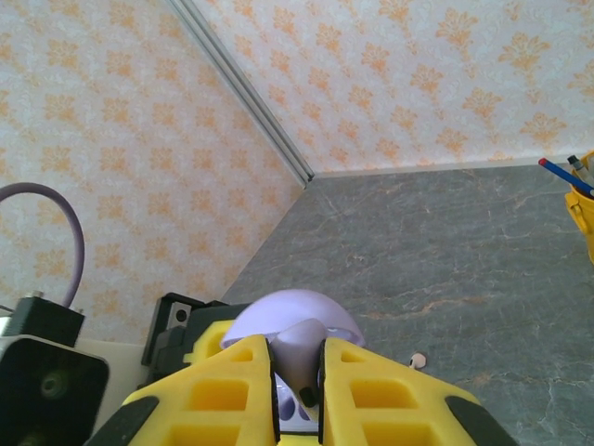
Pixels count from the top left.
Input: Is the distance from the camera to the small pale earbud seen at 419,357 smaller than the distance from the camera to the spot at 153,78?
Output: Yes
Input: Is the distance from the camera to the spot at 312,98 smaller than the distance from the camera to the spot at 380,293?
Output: No
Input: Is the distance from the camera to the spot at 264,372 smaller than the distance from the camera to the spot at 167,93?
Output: Yes
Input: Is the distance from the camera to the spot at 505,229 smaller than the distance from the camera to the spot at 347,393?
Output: No
